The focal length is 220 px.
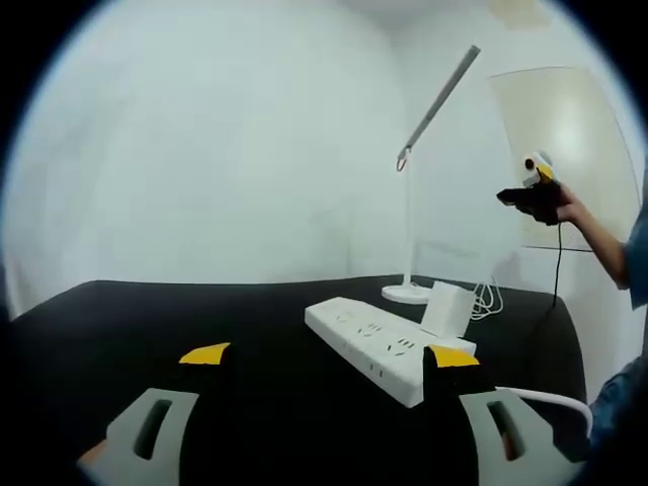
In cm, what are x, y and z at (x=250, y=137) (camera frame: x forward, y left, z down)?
(54.2, 23.5, -33.6)

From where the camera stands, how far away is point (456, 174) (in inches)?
28.36

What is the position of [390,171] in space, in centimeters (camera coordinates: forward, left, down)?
(85.8, -26.1, -34.0)

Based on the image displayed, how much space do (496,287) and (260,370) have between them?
750mm

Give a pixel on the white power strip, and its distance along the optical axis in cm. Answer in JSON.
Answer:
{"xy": [380, 347], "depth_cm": 17.4}

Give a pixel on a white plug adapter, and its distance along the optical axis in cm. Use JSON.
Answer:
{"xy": [446, 309], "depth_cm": 18.3}

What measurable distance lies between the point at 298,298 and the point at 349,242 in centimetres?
37.6

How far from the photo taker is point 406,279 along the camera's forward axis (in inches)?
20.77

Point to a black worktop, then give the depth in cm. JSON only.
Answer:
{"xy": [253, 334], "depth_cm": 24.3}

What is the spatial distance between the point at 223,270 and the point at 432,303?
1.703ft

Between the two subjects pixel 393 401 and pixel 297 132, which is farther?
pixel 297 132

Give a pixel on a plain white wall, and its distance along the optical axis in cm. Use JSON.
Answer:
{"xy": [203, 152], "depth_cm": 47.2}

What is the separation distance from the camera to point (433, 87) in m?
0.724

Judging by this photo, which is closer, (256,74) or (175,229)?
(175,229)

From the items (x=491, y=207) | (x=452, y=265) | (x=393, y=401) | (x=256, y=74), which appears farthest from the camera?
(x=452, y=265)

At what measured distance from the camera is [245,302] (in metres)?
0.362

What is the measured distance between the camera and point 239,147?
1.734ft

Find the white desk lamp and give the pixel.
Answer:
[410, 203]

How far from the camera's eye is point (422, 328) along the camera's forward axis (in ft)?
0.642

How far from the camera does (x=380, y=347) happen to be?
17.4 cm

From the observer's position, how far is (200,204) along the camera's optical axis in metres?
0.488

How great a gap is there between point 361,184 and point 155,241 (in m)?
0.710
